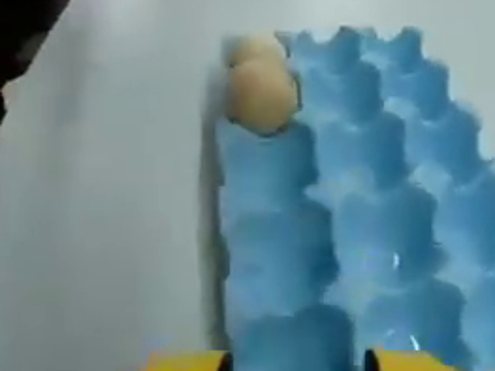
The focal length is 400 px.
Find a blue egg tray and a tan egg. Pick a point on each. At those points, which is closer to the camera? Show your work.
Blue egg tray: at (371, 238), depth ≈ 17.6 cm
Tan egg: at (262, 89), depth ≈ 19.7 cm
Compare the depths: 17.6 < 19.7
Closer to the camera: blue egg tray
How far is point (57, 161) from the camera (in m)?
0.235
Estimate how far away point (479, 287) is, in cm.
15.6
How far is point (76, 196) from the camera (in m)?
0.217
